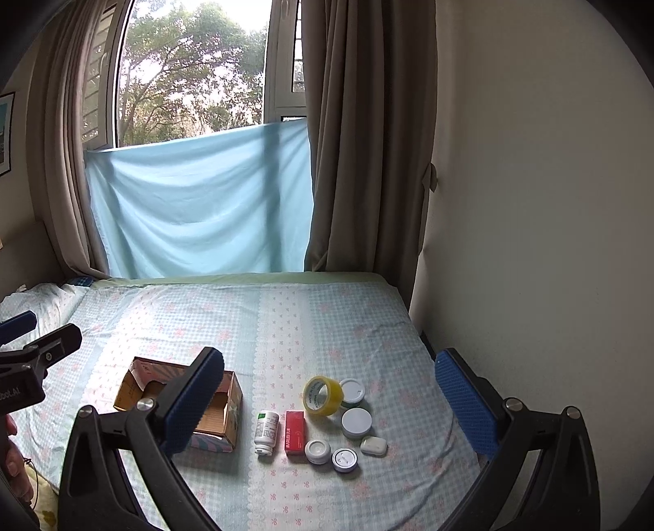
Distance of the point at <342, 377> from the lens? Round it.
I'd say 0.65 m.
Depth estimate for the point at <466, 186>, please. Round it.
0.69 m.
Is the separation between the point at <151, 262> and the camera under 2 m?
Yes
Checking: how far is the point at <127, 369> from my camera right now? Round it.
Depth: 0.57 m.
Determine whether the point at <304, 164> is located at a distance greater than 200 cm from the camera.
No
